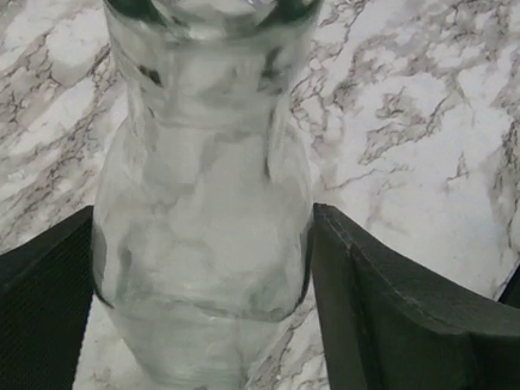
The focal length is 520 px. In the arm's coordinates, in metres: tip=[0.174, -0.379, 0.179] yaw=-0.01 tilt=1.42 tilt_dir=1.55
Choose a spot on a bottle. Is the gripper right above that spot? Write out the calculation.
Bottle: at (222, 115)
Going straight down, the gripper lands at: (204, 216)
Gap right in the picture ~ 0.003 m
Gap up in the picture ~ -0.004 m
Picture right, in the arm's axes = (cos(yaw), sin(yaw)) = (cos(-0.01), sin(-0.01)) = (1.000, -0.010)
Picture up, in the arm's axes = (-sin(yaw), cos(yaw)) = (0.010, 1.000)
Move = gap right * picture right + gap up * picture up = 0.003 * (1.000, -0.010) + (-0.004) * (0.010, 1.000) = (0.003, -0.004) m
Target = tip + move = (0.174, -0.379) + (0.003, -0.004) = (0.177, -0.383) m
Length of the move = sqrt(0.003**2 + (-0.004)**2) = 0.005 m
Lined up (within 0.02 m)? 0.005 < 0.02, so yes
